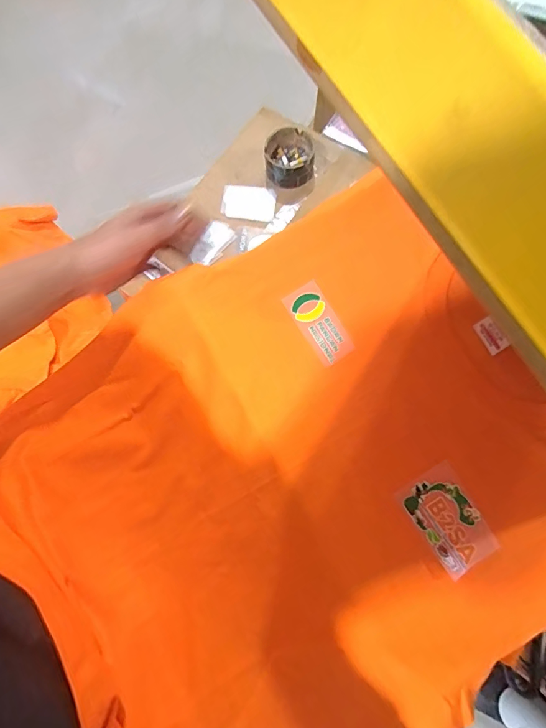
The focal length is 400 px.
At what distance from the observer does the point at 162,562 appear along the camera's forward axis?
400 millimetres

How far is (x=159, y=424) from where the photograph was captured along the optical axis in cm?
40.4

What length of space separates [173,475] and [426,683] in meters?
0.267

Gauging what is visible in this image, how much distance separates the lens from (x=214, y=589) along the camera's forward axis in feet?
1.292

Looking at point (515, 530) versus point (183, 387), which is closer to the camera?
point (515, 530)

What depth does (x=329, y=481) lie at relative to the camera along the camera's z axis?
0.322 m

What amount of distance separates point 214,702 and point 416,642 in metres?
0.219

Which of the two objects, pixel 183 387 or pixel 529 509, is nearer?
pixel 529 509

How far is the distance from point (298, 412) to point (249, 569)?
0.162 m

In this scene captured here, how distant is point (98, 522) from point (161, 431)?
11.2 centimetres

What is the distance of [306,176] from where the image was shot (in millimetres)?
664

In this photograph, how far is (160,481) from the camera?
15.96 inches

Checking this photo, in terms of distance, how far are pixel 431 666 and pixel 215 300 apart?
1.096 ft

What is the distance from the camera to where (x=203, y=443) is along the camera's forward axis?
0.379 m

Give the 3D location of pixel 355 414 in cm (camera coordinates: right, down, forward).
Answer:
(7.0, 4.3, 33.8)

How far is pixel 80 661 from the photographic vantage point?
12.55 inches

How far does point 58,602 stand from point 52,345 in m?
0.504

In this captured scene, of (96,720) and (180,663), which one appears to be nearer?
(96,720)

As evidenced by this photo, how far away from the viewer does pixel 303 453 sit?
32.9 cm

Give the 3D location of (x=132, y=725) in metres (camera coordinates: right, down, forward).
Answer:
(-0.127, 0.326, 0.360)

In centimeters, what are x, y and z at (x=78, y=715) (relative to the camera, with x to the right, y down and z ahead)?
(-14.3, 25.9, 29.3)
